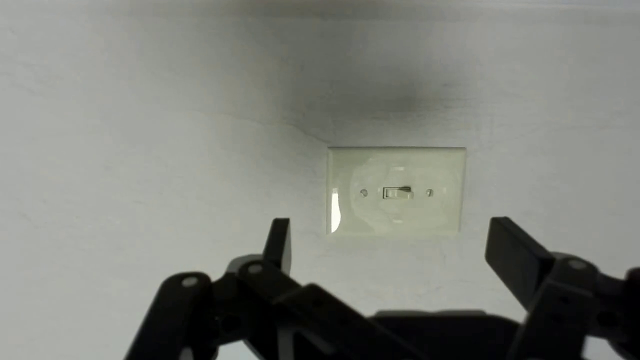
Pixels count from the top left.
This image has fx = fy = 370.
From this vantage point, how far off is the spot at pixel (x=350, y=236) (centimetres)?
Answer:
33.3 cm
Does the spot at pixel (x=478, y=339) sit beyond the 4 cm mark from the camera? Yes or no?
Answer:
yes
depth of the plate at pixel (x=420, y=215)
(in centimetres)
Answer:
33.3 cm
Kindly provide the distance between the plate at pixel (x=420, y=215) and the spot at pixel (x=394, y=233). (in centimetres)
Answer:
2.8 cm
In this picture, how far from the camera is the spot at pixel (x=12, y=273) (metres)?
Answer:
0.318 m
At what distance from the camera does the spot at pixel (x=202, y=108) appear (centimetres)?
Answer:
30.3 cm
